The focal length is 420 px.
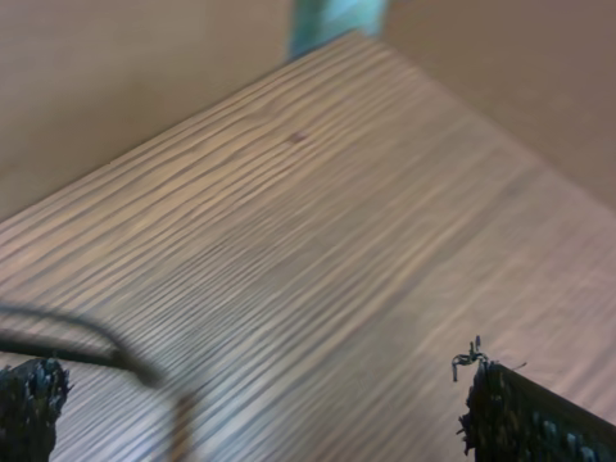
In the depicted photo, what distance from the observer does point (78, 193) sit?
0.762 ft

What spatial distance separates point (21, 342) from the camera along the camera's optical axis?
7.50 inches

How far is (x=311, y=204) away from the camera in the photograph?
242mm

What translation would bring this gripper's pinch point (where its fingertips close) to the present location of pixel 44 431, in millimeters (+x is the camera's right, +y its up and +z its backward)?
(-46, -8, 12)

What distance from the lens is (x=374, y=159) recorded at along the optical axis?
0.262m

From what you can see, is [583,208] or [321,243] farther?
[583,208]

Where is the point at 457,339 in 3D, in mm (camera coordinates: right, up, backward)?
(73, -53, -212)

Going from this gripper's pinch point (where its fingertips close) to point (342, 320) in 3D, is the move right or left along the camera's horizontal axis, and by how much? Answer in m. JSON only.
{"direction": "right", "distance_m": 0.025}

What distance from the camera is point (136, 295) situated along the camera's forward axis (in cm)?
20.7

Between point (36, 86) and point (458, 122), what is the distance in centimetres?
24.7

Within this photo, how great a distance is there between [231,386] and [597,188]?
237mm

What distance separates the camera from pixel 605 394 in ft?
0.675

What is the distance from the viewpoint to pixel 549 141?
10.40 inches

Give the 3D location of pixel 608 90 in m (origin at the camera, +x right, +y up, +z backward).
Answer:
(0.156, 0.073, -0.229)

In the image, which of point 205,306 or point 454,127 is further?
point 454,127

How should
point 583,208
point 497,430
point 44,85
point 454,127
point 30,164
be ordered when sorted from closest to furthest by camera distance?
point 497,430, point 44,85, point 30,164, point 583,208, point 454,127

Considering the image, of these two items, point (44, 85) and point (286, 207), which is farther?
point (286, 207)

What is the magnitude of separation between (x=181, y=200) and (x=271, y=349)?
10.0 cm

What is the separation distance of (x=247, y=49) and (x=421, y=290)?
18.0 cm

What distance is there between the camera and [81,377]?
0.186 m

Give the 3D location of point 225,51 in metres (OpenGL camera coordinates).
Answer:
(-0.051, 0.109, -0.249)

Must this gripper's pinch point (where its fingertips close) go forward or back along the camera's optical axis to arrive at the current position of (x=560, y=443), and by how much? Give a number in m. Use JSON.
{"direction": "back", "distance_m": 0.022}

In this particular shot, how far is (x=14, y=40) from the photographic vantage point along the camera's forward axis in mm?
164

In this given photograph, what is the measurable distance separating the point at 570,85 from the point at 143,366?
270mm

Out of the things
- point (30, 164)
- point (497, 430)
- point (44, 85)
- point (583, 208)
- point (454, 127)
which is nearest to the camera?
point (497, 430)

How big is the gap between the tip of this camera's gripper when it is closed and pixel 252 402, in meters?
0.105

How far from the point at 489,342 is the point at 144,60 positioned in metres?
0.228
